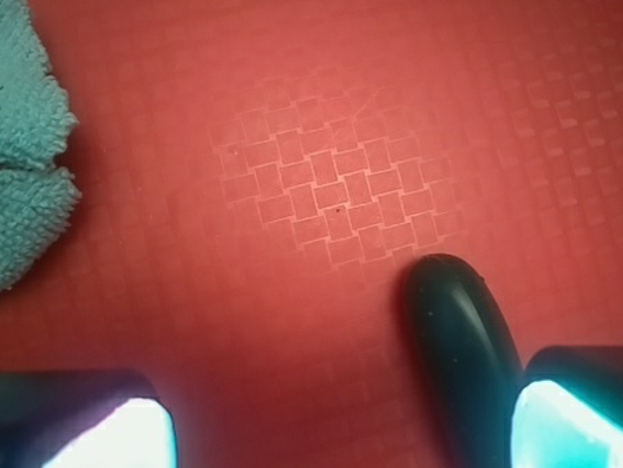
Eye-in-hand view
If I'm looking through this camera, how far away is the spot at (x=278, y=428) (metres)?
0.138

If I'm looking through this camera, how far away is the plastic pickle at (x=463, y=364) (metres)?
0.125

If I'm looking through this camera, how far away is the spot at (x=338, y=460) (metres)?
0.139

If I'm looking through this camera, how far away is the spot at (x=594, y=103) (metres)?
0.156

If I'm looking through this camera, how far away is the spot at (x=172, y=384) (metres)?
0.136

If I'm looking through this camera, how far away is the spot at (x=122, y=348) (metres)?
0.135

